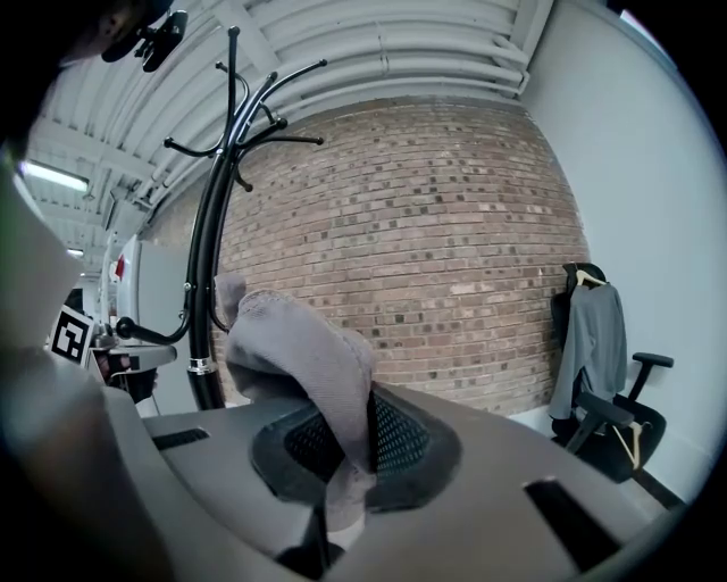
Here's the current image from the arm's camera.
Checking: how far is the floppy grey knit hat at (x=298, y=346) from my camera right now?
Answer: Close to 86 millimeters.
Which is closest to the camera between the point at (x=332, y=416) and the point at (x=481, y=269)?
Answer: The nearer one is the point at (x=332, y=416).
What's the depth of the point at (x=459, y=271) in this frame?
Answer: 758 millimeters or so.
